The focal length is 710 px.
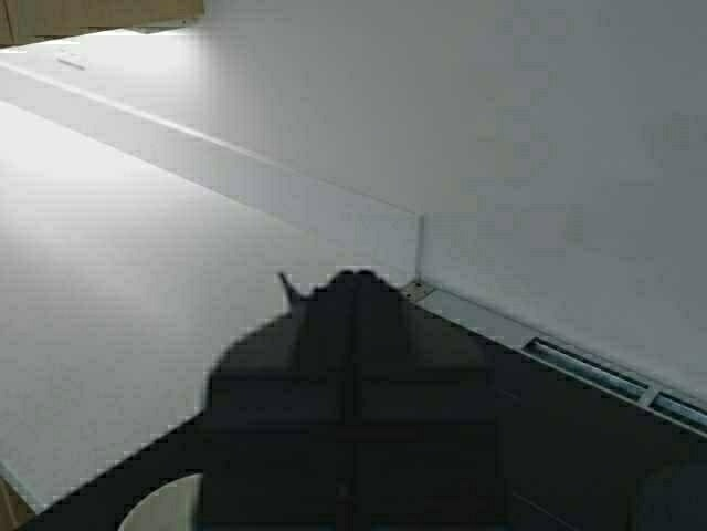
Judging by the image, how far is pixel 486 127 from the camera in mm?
833

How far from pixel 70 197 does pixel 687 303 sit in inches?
38.51

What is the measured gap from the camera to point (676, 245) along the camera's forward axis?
74.3 centimetres

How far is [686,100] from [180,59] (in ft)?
2.65

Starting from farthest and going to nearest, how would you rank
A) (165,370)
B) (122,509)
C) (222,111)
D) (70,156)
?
1. (70,156)
2. (222,111)
3. (165,370)
4. (122,509)

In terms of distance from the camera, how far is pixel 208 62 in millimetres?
1124

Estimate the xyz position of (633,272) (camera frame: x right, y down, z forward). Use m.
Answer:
(0.274, 0.027, 0.784)

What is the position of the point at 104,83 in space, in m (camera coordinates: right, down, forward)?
(-0.533, -0.313, 1.345)

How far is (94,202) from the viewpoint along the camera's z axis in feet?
3.89

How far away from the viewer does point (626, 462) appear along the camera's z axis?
71.5 centimetres

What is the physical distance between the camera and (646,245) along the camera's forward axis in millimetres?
763

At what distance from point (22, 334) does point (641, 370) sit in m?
0.74

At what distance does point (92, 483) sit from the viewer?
2.182 ft

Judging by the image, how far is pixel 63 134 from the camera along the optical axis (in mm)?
1471

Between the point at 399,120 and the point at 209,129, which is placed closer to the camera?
the point at 399,120

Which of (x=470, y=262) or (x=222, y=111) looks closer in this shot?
(x=470, y=262)

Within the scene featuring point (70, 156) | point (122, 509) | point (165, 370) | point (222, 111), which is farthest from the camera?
point (70, 156)

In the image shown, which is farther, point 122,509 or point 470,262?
point 470,262

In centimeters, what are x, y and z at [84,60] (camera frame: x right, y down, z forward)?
(-57.7, -36.2, 136.1)

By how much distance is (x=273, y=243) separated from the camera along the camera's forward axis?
42.13 inches

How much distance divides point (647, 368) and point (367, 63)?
508 mm

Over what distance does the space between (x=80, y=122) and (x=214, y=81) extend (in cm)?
48.2

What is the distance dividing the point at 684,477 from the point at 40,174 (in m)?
1.15
